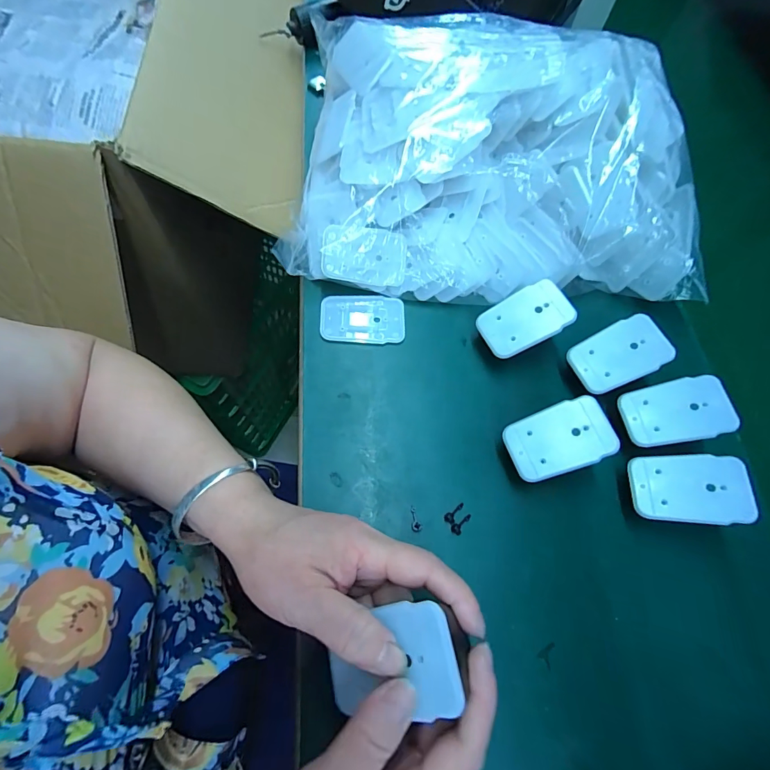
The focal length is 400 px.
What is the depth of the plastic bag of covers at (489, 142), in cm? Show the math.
Opposite edges: (276, 242), (699, 242)
Actual span ~ 37.7 cm
Span in the image = 699 - 276 = 423 px
Distance from the camera = focal length * actual span / span in the image = 400 * 37.7 / 423 = 35.7 cm
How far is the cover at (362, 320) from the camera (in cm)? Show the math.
Opposite edges: (319, 320), (404, 320)
Actual span ~ 7.2 cm
Span in the image = 404 - 319 = 85 px
Distance from the camera = focal length * actual span / span in the image = 400 * 7.2 / 85 = 33.9 cm
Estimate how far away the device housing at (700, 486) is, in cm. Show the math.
Opposite edges: (630, 490), (753, 490)
Actual span ~ 8.4 cm
Span in the image = 753 - 630 = 123 px
Distance from the camera = focal length * actual span / span in the image = 400 * 8.4 / 123 = 27.3 cm
